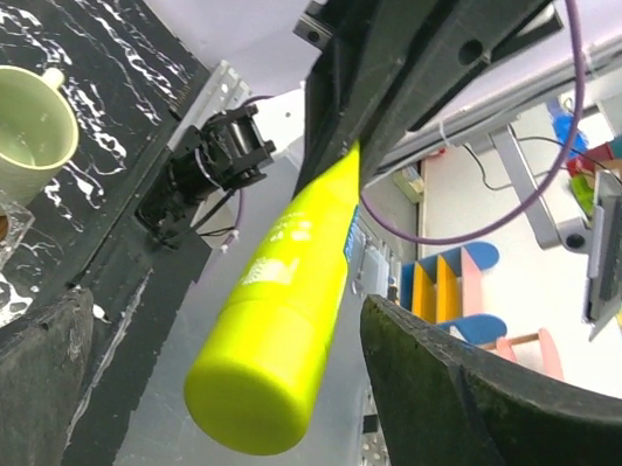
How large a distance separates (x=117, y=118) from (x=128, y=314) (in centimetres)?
25.1

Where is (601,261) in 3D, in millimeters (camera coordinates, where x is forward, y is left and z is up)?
(621, -322, -32)

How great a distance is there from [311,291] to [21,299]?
15.73 inches

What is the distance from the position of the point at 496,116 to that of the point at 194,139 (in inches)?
17.87

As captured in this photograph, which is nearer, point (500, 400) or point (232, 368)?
point (500, 400)

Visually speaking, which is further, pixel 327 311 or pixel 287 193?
pixel 287 193

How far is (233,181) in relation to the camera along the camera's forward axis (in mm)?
578

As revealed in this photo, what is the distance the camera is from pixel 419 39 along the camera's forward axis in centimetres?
19.4

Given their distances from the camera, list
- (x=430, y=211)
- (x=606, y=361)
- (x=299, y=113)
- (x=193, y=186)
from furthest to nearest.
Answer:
(x=430, y=211), (x=606, y=361), (x=193, y=186), (x=299, y=113)

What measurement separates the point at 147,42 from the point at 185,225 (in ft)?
0.946

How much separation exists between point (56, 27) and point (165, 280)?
33.4 cm

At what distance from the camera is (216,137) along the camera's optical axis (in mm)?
557

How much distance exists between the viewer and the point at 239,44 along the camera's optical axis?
81.9cm

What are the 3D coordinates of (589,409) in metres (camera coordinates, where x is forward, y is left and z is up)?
(0.065, -0.032, -0.021)

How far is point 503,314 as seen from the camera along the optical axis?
2.705m

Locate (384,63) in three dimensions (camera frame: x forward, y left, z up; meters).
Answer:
(0.190, -0.026, 0.062)

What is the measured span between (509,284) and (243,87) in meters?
2.327

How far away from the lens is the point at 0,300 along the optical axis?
406 millimetres

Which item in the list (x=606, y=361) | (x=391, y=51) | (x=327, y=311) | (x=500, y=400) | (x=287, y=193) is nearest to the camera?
(x=500, y=400)

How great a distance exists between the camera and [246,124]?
557mm

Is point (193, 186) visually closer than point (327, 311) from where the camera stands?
No

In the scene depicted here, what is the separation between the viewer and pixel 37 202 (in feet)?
1.539

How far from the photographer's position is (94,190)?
53.3 centimetres
